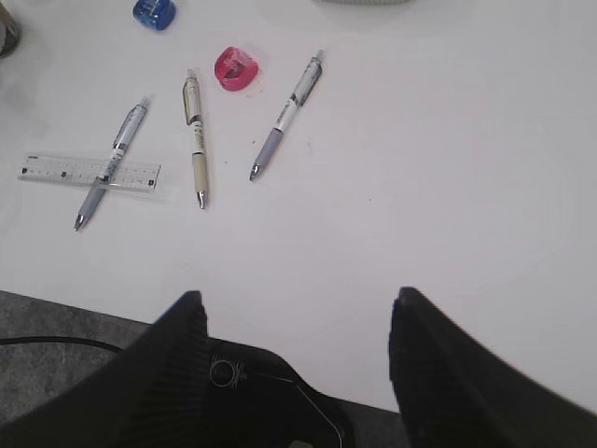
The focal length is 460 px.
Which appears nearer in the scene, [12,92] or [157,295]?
[157,295]

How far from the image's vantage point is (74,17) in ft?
1.70

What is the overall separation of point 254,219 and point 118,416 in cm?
36.3

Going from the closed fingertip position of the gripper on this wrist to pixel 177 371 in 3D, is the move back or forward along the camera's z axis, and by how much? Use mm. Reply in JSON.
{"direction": "back", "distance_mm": 29}

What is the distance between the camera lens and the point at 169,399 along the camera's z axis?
0.09 m

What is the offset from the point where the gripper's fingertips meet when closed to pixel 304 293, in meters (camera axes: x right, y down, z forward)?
(0.005, 0.052, 0.284)

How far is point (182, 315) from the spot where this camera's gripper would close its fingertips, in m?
0.03

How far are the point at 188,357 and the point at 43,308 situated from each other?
4.499 feet

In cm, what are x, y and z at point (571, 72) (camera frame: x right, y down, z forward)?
(24.7, -12.2, 42.0)

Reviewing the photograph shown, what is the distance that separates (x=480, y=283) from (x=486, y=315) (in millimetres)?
27

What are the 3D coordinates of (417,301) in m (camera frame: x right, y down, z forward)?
(0.027, 0.022, 0.107)

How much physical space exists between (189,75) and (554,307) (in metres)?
0.40

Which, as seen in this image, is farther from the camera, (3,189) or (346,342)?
(3,189)

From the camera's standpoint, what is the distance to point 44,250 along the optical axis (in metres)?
0.45

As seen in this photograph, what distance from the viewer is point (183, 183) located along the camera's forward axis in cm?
44.8

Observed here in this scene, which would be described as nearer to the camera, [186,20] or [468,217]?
[468,217]

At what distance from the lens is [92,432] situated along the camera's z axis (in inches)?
2.45

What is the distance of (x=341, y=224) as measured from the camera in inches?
16.38

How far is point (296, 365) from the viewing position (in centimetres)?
39.2

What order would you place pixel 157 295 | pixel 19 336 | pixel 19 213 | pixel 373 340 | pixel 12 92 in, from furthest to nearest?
pixel 19 336
pixel 12 92
pixel 19 213
pixel 157 295
pixel 373 340

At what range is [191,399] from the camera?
10.2cm

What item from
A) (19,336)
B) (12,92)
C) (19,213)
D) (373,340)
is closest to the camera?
(373,340)

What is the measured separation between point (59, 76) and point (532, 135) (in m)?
0.48

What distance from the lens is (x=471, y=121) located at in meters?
0.42

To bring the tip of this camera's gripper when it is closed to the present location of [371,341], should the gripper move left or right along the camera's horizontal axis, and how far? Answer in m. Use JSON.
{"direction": "right", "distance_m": 0.062}

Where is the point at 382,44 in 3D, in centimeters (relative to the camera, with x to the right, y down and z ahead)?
(8.2, -16.1, 45.5)

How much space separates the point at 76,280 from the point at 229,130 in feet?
0.68
